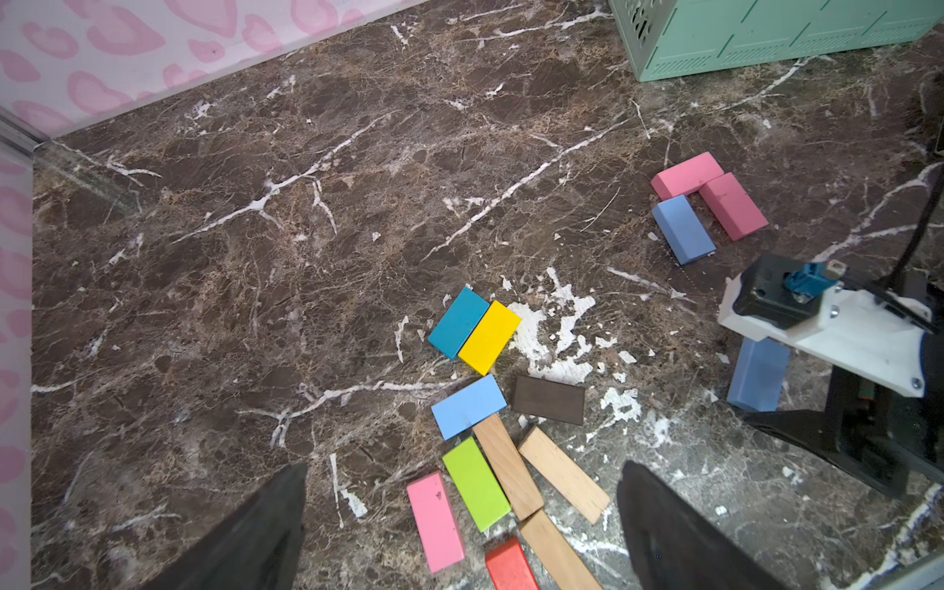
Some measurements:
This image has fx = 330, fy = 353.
Question: I want to touch the pink block located at (440,537). How should I move, in my own frame, in millimeters?
Answer: left 16, down 188, forward 88

Question: sideways offset the green block located at (470,472) vs gripper
Use millimeters.
Answer: right 7

Question: Please find the distance between the yellow block located at (499,322) and the gripper's fingertips. Use millimeters.
Answer: 213

Question: Where does the light blue block located at (477,400) sit, left or right, with respect to the gripper?
Answer: right

Question: How far must the end effector move forward until its tips are level with the light blue block located at (477,400), in millimeters?
Answer: 153

Question: How far must the end effector move forward until its tips are level with the green block located at (470,472), in millimeters?
Answer: 117

